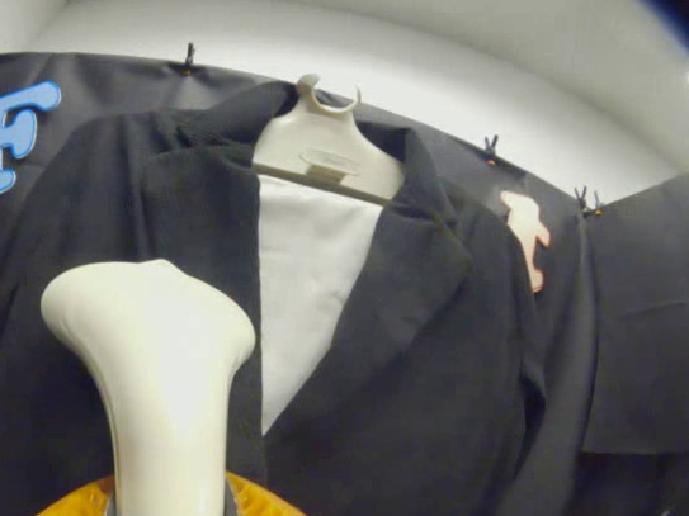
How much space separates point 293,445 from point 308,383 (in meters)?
0.04

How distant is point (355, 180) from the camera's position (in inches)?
12.52

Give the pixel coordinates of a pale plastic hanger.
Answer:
(324, 148)

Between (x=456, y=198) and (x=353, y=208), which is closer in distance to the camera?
(x=353, y=208)

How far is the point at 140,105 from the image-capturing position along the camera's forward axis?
783 mm

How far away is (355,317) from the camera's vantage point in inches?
8.96

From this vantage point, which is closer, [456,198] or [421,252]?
[421,252]

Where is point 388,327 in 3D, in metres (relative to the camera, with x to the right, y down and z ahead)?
(0.026, 0.043, 0.235)

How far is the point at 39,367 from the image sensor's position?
0.16 meters

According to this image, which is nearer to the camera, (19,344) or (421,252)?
(19,344)

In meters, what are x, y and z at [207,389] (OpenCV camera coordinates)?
(-0.042, 0.048, 0.120)

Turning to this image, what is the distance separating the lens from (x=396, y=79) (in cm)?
122.5

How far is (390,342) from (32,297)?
20.2cm

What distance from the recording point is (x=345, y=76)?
1149 mm

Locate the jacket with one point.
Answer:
(102, 198)

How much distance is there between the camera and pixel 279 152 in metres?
0.31

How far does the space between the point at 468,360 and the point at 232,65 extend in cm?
120.4

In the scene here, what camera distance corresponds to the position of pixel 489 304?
30.9cm

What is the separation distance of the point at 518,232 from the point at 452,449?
2.794 feet

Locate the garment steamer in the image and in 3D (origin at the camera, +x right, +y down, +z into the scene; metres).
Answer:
(159, 446), at (-0.049, 0.061, 0.097)
